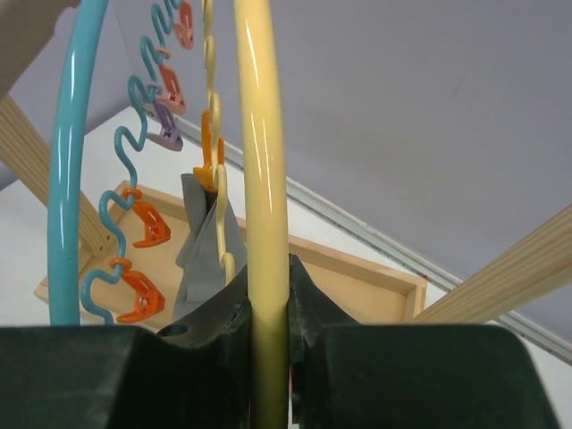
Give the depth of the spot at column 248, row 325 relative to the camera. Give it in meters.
That's 0.077 m.
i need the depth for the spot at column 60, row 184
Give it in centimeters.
Around 13.6 cm.
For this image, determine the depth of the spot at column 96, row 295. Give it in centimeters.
56.8 cm.
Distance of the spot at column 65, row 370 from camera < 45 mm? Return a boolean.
True
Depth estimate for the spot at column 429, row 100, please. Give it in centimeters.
It's about 46.5 cm away.
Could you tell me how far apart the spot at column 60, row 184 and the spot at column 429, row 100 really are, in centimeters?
Close to 45.3 cm.
